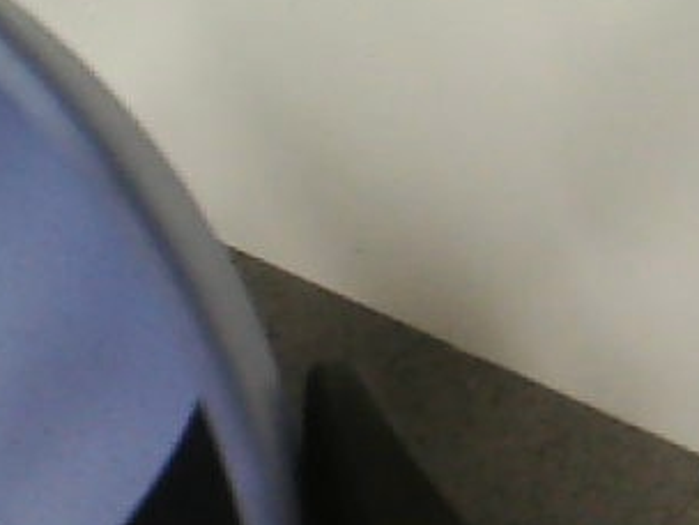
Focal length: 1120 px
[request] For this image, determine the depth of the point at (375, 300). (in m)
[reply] It's 0.429m away.
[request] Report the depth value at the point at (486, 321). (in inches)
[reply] Estimated at 16.0in.
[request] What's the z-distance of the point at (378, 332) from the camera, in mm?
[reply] That's 424mm.
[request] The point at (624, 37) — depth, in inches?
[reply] Maybe 12.1in.
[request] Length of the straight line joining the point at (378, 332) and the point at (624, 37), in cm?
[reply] Around 15.9cm.
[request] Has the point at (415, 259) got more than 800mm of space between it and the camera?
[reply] no
